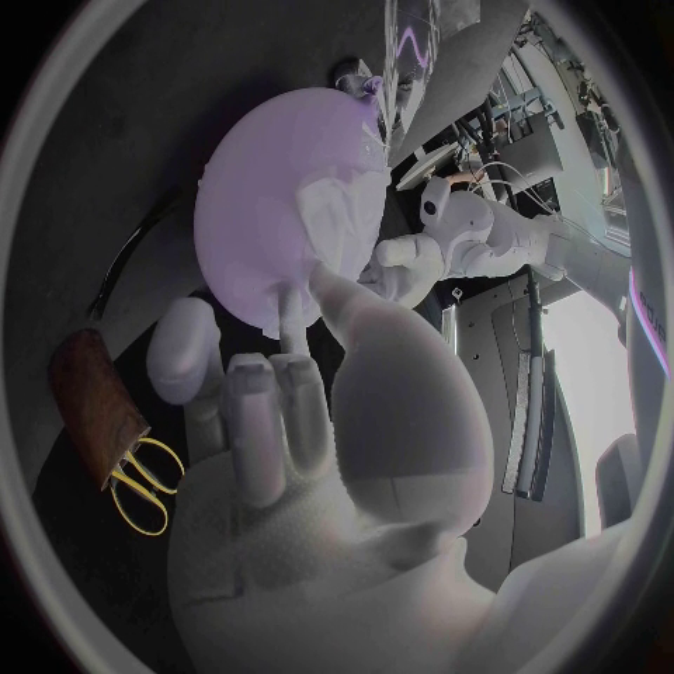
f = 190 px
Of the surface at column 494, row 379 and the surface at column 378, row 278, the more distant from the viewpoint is the surface at column 494, row 379.
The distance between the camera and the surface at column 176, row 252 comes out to 0.17 metres.
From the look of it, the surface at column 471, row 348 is 1.84 metres from the camera.
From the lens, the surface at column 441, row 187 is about 0.20 metres away.
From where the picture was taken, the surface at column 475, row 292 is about 2.22 metres away.
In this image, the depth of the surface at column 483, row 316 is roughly 1.91 metres.
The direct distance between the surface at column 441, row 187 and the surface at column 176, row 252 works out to 0.34 metres.
